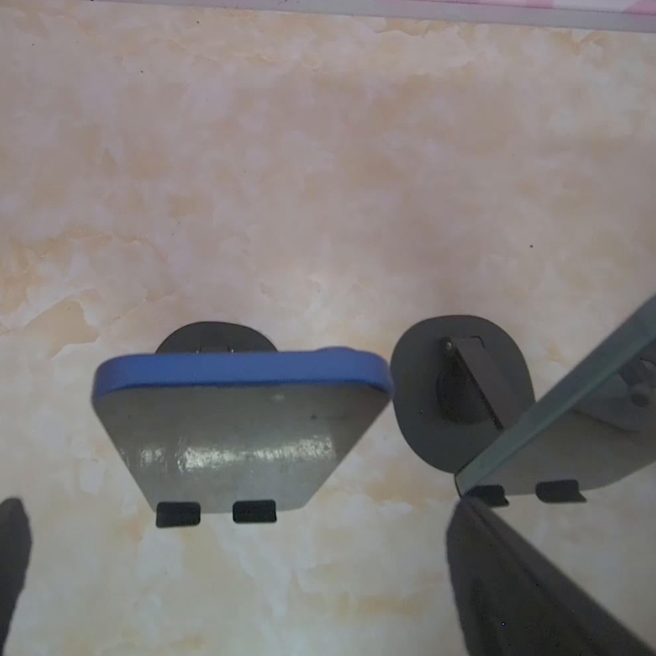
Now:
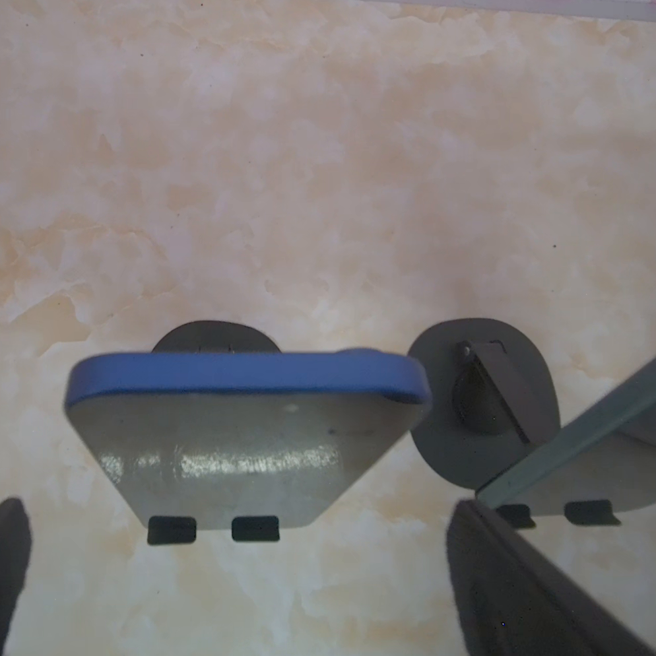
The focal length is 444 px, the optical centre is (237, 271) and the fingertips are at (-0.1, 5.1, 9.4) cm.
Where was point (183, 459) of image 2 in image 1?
[187, 450]
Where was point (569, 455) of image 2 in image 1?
[529, 437]
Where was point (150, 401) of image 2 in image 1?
[157, 395]
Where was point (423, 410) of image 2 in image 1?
[390, 398]
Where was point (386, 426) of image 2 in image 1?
[359, 411]
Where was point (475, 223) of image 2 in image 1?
[457, 226]
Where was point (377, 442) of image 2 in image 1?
[353, 426]
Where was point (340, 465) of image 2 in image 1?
[333, 454]
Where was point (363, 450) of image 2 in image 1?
[343, 434]
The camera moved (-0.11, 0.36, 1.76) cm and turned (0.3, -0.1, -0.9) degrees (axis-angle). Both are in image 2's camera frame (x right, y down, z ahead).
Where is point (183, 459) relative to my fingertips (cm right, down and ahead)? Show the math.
Match in image 1: (187, 450)
Lens distortion: small
Corrected for the turn = (187, 450) rotated by (-0.3, 0.1, 0.9) degrees = (185, 452)
Disparity in y = 452 − 459 = -7 px, too small to triangulate
Depth ≈ 10.7 cm
Right of the camera ≈ -1.3 cm
Down from the camera ≈ 4.2 cm
Offset = (right, down, depth) − fingertips = (-1.3, 4.2, 10.7) − (-0.1, 5.1, 9.4) = (-1.2, -0.9, 1.3) cm
Is that point where the fingertips would close? no
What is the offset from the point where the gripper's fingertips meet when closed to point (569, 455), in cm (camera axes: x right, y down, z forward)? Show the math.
Match in image 1: (529, 437)
Lens distortion: small
Corrected for the turn = (529, 437) rotated by (-0.3, 0.1, 0.9) degrees = (528, 444)
Disparity in x = 528 − 569 = -41 px
Pixels from centre = 528 − 237 = 291 px
Depth = (focal length × move right − pixels from centre × move ahead) ÷ disparity = (444 × (-0.11) − 291 × 1.76) ÷ (-41) = (-48.84 − 512.16) ÷ (-41) = -561 ÷ (-41) = 13.7 cm
Right of the camera ≈ 10.3 cm
Down from the camera ≈ 5.3 cm
Offset = (right, down, depth) − fingertips = (10.3, 5.3, 13.7) − (-0.1, 5.1, 9.4) = (10.4, 0.2, 4.3) cm
Is that point where the fingertips would close? no
